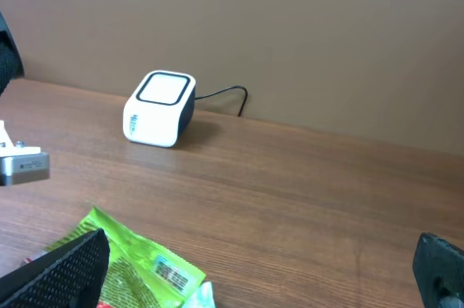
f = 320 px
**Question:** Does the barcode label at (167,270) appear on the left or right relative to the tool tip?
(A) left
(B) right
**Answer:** A

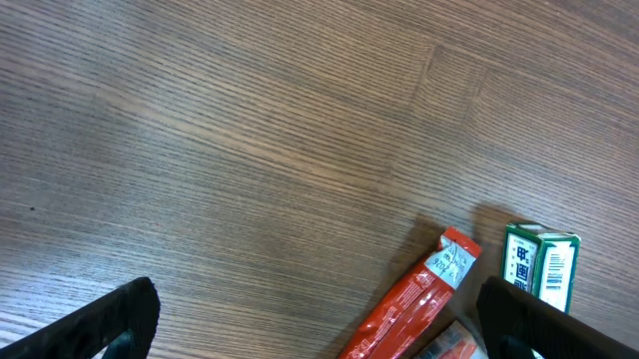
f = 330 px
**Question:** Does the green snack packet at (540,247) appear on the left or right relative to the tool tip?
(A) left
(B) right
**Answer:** B

